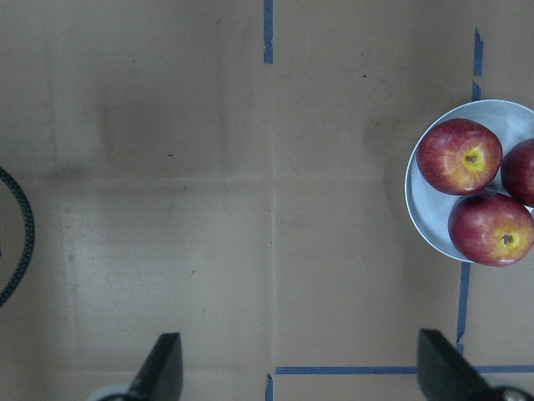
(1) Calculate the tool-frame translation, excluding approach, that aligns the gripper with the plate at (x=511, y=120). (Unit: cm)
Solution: It's 26.1 cm right and 12.3 cm up in the gripper's frame.
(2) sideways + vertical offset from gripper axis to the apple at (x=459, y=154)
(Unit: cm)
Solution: Move 17.4 cm right and 8.3 cm up.
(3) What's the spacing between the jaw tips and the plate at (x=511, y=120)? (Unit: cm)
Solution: That's about 40.7 cm.
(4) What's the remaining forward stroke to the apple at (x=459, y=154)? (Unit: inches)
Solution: About 8.9 in along the axis.
